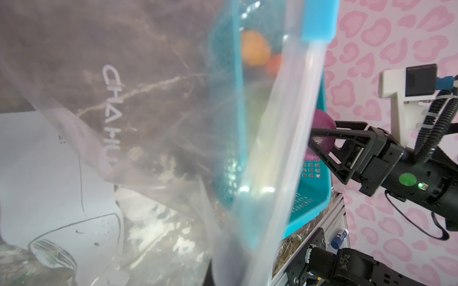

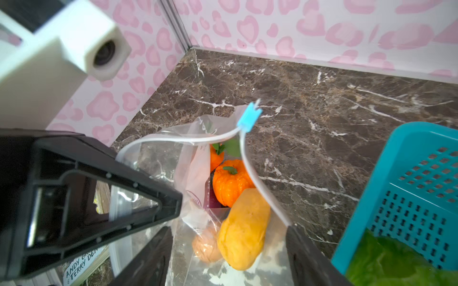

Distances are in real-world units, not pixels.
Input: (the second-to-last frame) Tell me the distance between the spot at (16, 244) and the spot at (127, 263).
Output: About 105mm.
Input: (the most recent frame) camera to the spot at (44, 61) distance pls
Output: Around 82mm.
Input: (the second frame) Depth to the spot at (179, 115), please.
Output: Maybe 475mm.
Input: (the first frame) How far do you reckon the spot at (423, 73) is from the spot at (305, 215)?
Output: My estimate is 250mm.
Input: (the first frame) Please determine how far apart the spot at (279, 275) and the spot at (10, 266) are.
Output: 452mm
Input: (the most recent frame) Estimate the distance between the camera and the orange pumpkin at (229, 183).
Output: Estimated at 237mm.
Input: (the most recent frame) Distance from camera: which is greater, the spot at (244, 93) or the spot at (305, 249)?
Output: the spot at (244, 93)
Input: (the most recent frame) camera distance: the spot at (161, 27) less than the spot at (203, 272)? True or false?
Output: False.
